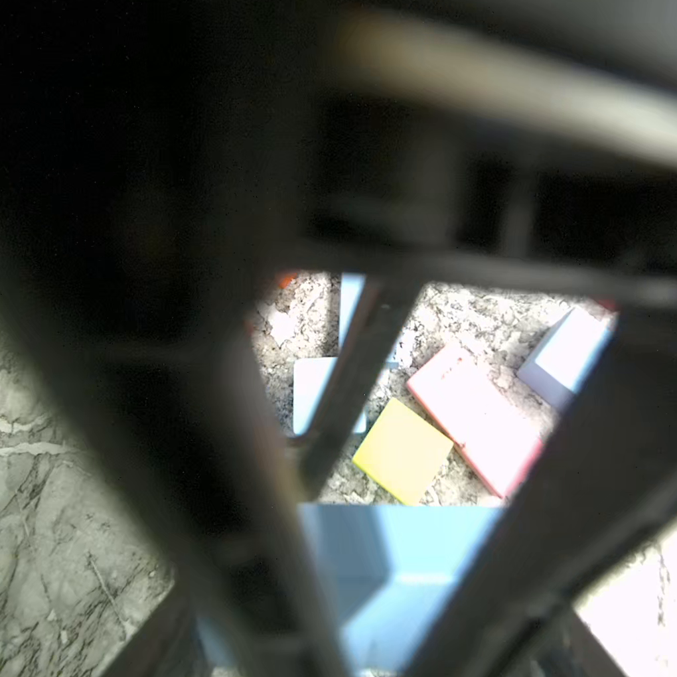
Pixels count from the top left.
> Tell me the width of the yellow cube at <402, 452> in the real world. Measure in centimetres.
Approximately 3.0 cm.
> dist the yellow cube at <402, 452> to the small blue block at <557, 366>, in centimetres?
Best guess: 7.0 cm.
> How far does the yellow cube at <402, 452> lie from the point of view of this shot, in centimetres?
That's 17.6 cm.
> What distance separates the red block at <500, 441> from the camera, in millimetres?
It's roughly 185 mm from the lens.
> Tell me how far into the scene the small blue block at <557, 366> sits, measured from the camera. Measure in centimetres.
Looks like 17.9 cm.
